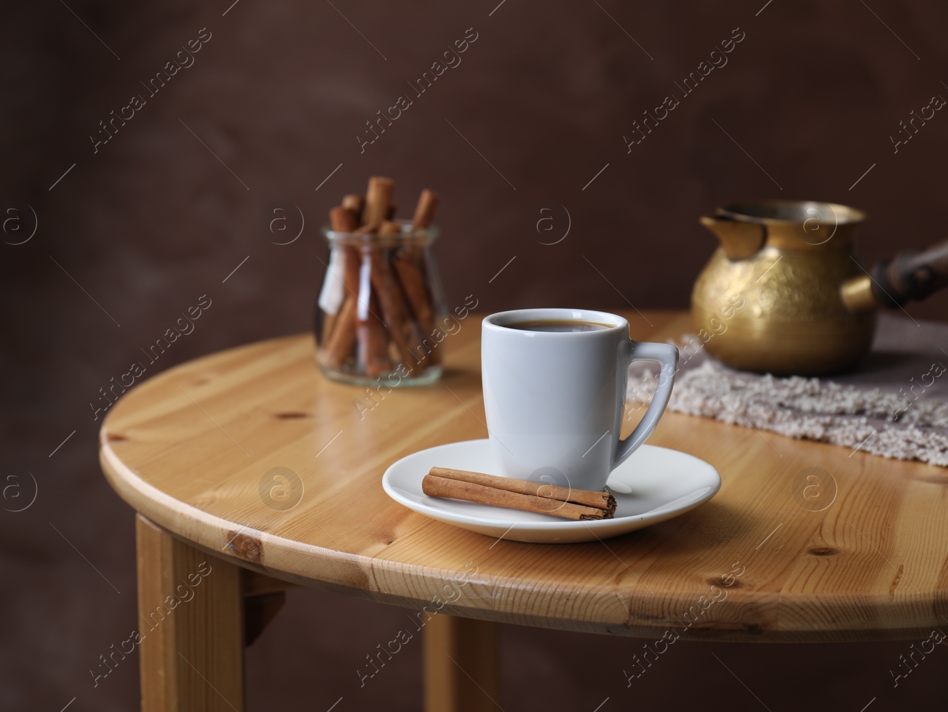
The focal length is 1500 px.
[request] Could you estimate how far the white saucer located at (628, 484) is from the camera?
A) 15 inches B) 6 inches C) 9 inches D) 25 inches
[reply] D)
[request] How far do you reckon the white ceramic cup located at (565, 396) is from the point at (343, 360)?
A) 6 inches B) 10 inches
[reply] B)
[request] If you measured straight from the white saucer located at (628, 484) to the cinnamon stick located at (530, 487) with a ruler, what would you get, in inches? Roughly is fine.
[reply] 2 inches.
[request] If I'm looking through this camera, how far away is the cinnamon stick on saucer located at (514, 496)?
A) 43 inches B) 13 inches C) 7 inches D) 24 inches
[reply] D)
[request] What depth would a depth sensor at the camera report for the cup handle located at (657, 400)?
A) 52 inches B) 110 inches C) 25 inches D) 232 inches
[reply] C)
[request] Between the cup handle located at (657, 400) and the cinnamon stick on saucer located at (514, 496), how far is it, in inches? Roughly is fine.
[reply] 3 inches.
